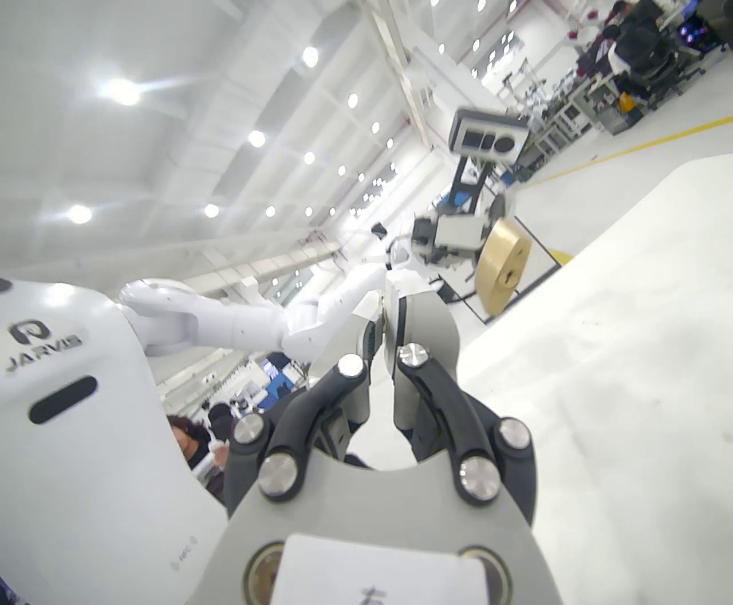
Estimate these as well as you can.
* **the brass-gold lock near (503,270) camera range:** 0.14m
* **the point at (203,211) to the point at (410,316) depth separation:** 3.99m
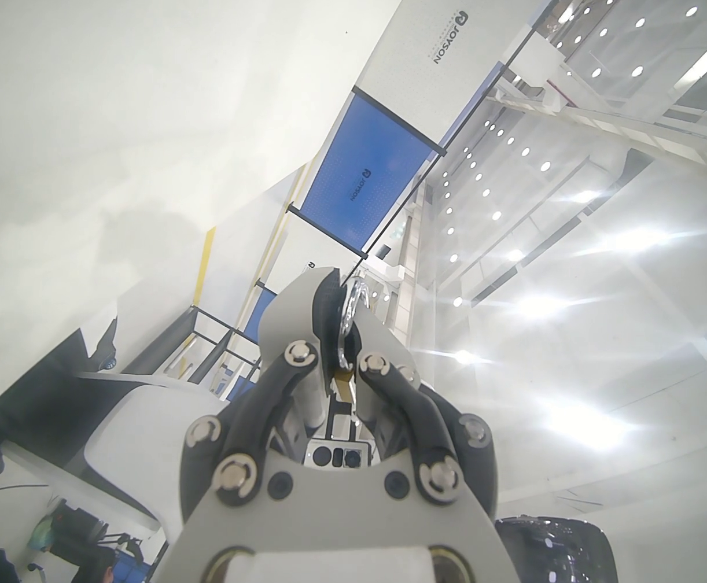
* **the point at (63,294) camera range:** 0.16m
* **the point at (636,353) to the blue partition panels near (368,181) depth separation:** 0.82m
